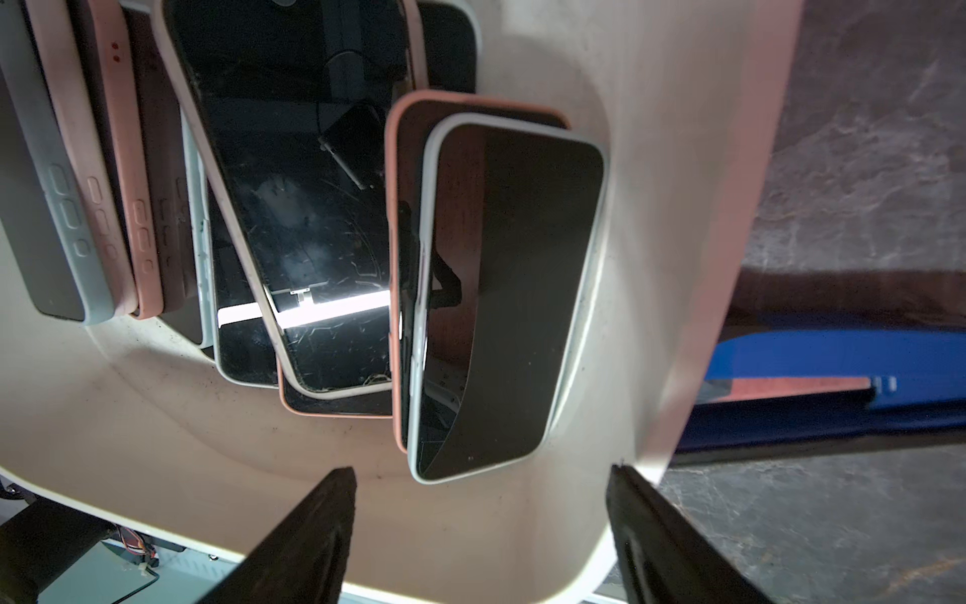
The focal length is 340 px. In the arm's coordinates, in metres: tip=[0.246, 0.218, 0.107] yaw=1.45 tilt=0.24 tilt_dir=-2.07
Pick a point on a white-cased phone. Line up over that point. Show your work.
White-cased phone: pixel (512, 293)
Going straight down, the gripper lands at: (513, 352)
Offset right in the image ≈ -0.001 m
Offset up in the image ≈ 0.028 m
Image right, in the arm's axes = (cos(yaw), sin(yaw)) = (cos(1.45), sin(1.45)) = (0.121, 0.993)
Image up, in the arm's axes = (-sin(yaw), cos(yaw)) = (-0.993, 0.121)
Move = offset right × image right + offset up × image up = -0.001 × (0.121, 0.993) + 0.028 × (-0.993, 0.121) = (-0.028, 0.002) m
Target = tip + move = (0.246, 0.218) + (-0.028, 0.002) = (0.218, 0.220) m
Length of the move = √((-0.028)² + 0.002²) = 0.028 m
Already lined up (within 0.02 m)? 0.028 ≥ 0.02, so no
